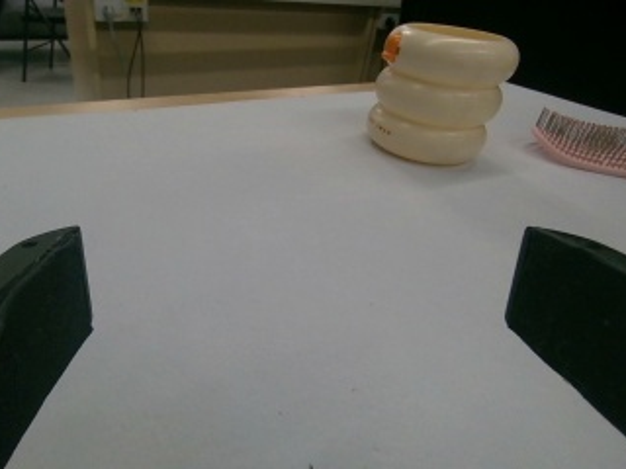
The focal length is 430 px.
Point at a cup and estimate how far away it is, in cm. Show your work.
Position in the image: (443, 92)
Endpoints: (378, 80), (498, 107)
Apparent size = √((498 − 378)² + (107 − 80)²) = 123 px
True size ≈ 9.8 cm
Depth = focal length × true size ÷ apparent size = 430 × 9.8 ÷ 123 = 34.3 cm
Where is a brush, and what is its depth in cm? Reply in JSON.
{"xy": [611, 147], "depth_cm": 39.4}
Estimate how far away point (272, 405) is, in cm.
15.5
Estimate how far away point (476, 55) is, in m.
0.310
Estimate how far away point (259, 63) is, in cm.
172.4
